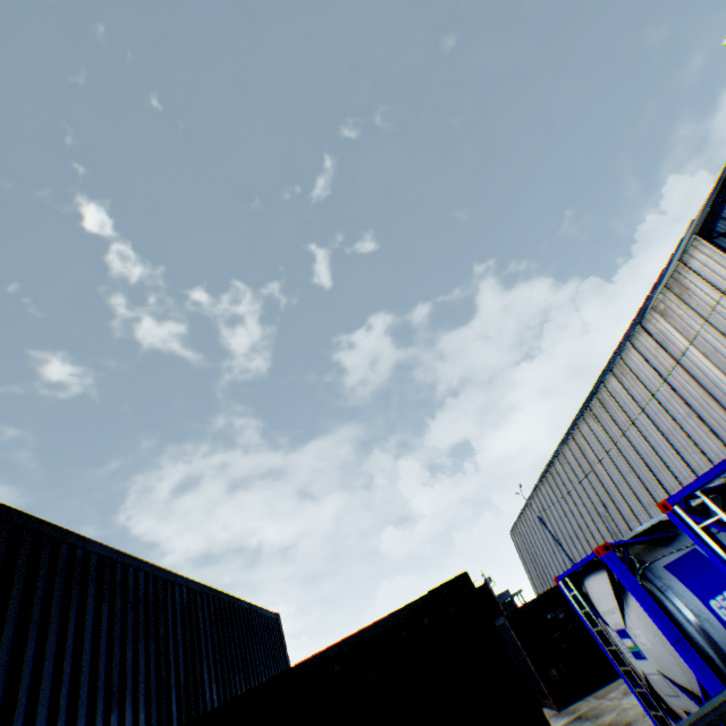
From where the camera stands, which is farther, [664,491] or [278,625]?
[664,491]

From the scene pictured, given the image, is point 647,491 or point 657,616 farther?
point 647,491

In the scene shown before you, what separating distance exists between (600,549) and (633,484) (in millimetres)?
23315

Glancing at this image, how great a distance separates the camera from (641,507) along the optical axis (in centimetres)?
2406

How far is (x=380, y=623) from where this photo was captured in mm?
1994

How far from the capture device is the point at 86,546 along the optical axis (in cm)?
532

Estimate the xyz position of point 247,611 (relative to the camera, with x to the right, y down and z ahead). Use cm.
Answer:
(-319, 690, 1005)

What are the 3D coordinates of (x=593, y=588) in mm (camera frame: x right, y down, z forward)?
(4752, 4635, 7473)

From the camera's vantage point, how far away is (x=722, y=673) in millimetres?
5410

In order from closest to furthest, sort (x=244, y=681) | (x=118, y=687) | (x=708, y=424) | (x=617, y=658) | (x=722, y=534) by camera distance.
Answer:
(x=118, y=687)
(x=722, y=534)
(x=617, y=658)
(x=244, y=681)
(x=708, y=424)

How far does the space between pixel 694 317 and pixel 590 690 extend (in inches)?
657

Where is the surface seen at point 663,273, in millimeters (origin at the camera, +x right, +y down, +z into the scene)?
(19463, -5776, 23547)

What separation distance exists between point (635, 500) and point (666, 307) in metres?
13.7

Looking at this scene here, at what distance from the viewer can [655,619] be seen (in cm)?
584

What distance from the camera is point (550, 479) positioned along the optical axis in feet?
119

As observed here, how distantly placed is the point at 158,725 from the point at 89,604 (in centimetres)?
219

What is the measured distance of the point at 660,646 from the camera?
609cm

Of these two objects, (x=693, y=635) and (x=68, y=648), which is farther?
(x=693, y=635)

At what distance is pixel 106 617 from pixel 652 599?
8.49 metres

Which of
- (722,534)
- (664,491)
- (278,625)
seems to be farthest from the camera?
(664,491)

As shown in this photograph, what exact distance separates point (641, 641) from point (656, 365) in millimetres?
18929

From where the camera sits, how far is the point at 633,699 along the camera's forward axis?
9898 millimetres

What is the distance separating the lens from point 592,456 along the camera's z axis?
28.5 meters
